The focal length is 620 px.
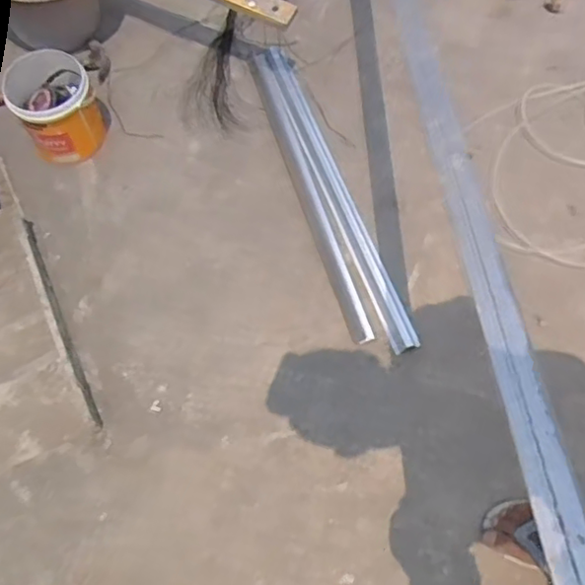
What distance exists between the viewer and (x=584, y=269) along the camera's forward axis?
118.9 centimetres

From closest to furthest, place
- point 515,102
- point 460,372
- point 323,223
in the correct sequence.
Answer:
point 460,372 < point 323,223 < point 515,102

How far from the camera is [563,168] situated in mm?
1283

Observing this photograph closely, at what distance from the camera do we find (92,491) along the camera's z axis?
1.01 meters

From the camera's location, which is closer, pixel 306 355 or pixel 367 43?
pixel 306 355

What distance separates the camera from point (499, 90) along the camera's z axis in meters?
1.40

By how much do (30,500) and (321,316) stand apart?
0.57 meters

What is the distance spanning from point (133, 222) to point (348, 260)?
1.423 ft

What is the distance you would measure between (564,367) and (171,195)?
32.25 inches

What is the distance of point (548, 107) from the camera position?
52.97 inches

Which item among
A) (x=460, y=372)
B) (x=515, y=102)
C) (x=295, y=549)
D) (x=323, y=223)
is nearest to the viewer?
(x=295, y=549)

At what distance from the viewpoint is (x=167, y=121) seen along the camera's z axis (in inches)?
52.64

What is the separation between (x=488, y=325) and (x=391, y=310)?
21.54 inches

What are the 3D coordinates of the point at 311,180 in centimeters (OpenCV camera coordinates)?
(3.8, -22.8, 126.9)

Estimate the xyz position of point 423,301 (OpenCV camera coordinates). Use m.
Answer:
(0.245, 0.017, 1.166)

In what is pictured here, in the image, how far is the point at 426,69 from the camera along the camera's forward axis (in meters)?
0.83

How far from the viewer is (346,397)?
3.560 ft

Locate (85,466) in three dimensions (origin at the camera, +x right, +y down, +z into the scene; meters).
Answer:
(-0.343, 0.288, 1.030)

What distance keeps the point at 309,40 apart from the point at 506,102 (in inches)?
18.44

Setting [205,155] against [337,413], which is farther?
[205,155]

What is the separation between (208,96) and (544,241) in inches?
29.77

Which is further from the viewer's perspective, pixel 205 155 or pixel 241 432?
pixel 205 155

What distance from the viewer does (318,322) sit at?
1.14 meters
